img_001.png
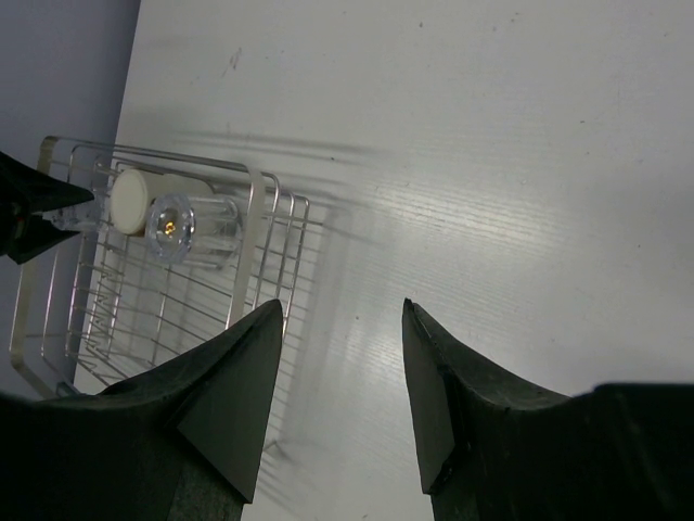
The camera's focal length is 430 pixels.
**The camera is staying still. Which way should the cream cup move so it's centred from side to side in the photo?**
right

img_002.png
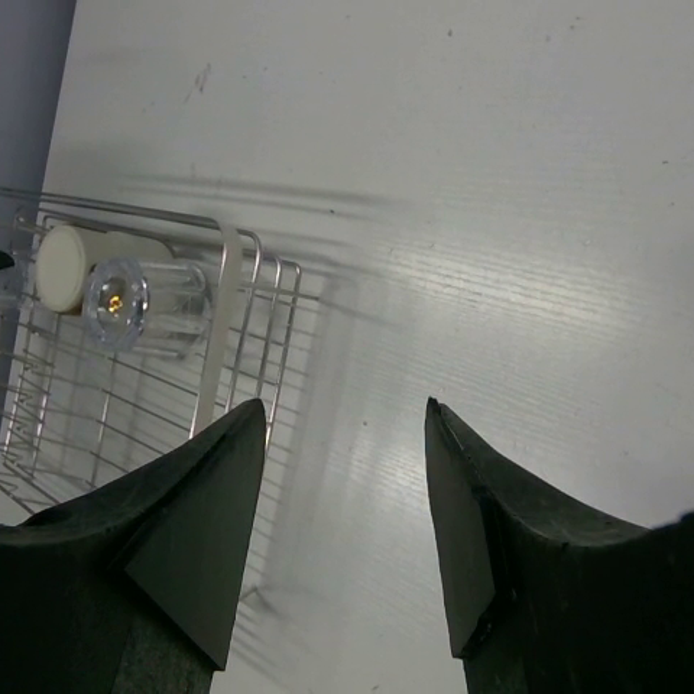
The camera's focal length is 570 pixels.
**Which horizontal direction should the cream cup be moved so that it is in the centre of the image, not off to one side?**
right

